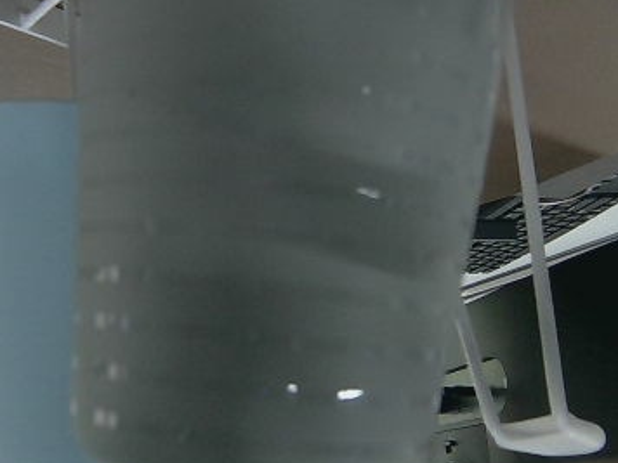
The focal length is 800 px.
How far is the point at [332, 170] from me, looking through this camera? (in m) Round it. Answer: Close to 0.11 metres.
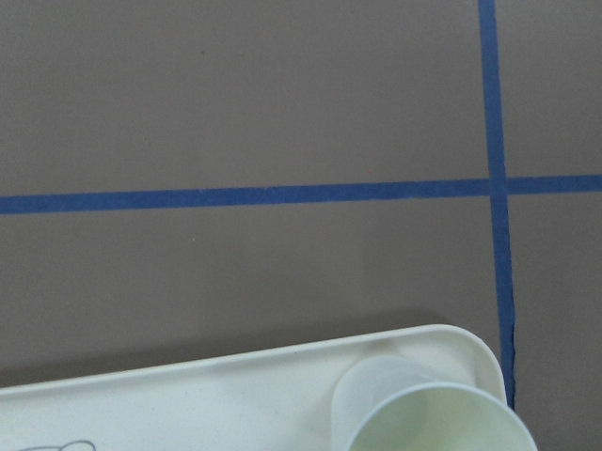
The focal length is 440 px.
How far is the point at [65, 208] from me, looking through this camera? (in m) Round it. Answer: Close to 0.23 metres.
